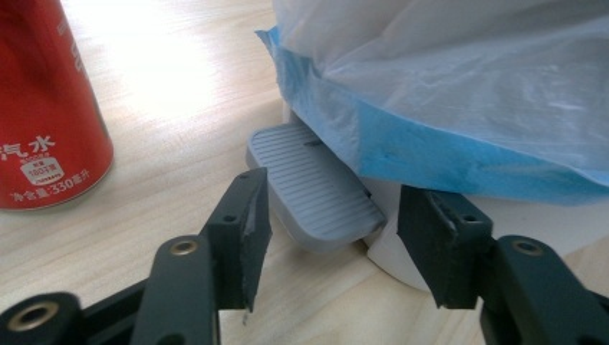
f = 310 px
Query: What depth would a depth sensor at the camera report for pixel (463, 247)? Round it. Tell me briefly.
Result: Looks like 7 cm.
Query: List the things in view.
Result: In view are a red can, a grey ridged pedal, a white container, a translucent plastic bag with a blue band, black gripper fingers and a light wood-grain surface.
Query: depth of the grey pedal at pixel (312, 187)
Round it. Answer in a sentence.
Result: I'd estimate 13 cm.
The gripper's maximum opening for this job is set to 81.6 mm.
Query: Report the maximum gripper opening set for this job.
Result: The maximum gripper opening is set to 81.6 mm.
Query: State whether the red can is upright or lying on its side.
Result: The red can is standing upright.
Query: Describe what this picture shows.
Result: A black two-fingered gripper reaches toward a grey ridged pedal on a white bin-like container lined with a plastic bag, with a red drink can standing to the left on a light wood-grain surface.
